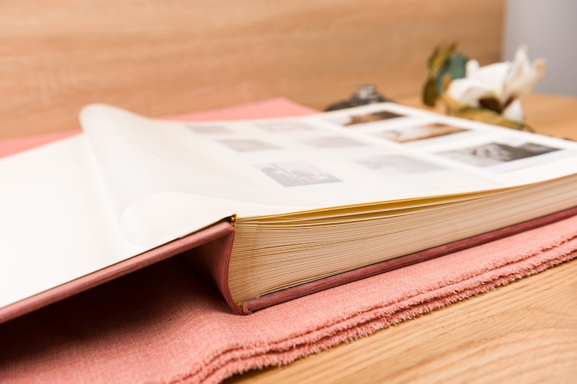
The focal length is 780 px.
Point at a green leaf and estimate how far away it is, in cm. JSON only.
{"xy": [487, 118], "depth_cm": 80.5}
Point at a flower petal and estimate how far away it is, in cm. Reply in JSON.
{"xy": [523, 74], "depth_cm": 79.5}
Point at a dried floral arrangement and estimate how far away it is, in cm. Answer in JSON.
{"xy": [482, 85], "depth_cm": 81.5}
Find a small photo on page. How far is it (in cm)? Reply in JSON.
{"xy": [496, 153], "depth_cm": 63.7}
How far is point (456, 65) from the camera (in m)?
0.958
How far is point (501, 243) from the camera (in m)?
0.577
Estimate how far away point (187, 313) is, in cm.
51.8
